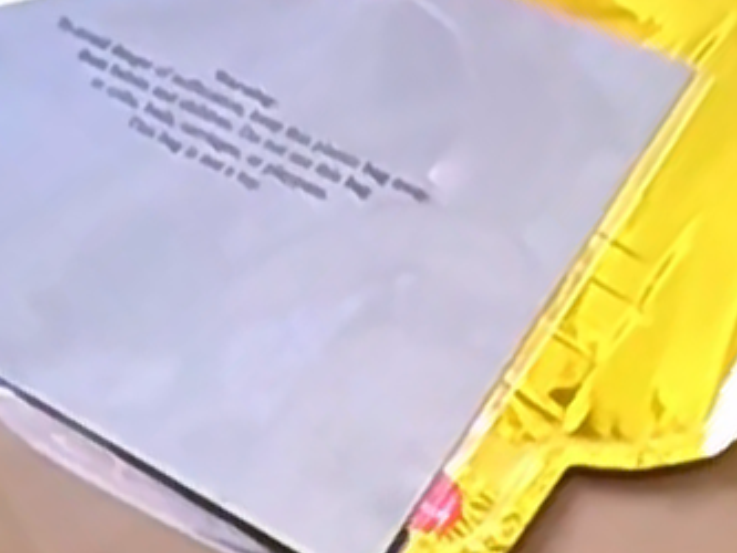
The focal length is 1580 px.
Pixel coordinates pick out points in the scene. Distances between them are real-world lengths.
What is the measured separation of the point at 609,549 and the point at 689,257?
0.245 feet

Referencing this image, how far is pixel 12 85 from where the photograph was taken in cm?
42.7

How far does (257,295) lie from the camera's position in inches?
14.87

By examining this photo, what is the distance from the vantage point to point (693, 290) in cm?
37.1

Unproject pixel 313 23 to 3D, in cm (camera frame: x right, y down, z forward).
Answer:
(-1.5, -7.0, 43.4)

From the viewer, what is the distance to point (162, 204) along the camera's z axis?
39.6 centimetres

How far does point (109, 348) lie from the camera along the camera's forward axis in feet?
1.219

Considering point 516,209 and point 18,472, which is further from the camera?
point 516,209

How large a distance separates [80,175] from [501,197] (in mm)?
108

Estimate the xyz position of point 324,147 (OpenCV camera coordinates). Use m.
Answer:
(-0.011, -0.033, 0.407)

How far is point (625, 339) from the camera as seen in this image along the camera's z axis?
370mm

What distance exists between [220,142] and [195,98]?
0.017 meters

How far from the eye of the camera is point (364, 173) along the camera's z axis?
0.399 meters

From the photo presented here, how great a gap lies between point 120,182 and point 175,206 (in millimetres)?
18

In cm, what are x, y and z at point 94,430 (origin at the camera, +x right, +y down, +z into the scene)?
(-6.2, 3.5, 35.9)

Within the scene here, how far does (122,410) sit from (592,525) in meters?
0.107

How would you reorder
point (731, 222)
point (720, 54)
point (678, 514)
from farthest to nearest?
1. point (720, 54)
2. point (731, 222)
3. point (678, 514)

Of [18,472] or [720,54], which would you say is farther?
[720,54]

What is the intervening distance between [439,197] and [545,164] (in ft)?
0.094

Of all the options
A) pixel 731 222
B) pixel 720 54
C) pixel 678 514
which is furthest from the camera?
pixel 720 54

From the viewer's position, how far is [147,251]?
387 mm

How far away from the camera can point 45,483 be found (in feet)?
1.155

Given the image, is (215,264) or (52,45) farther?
(52,45)
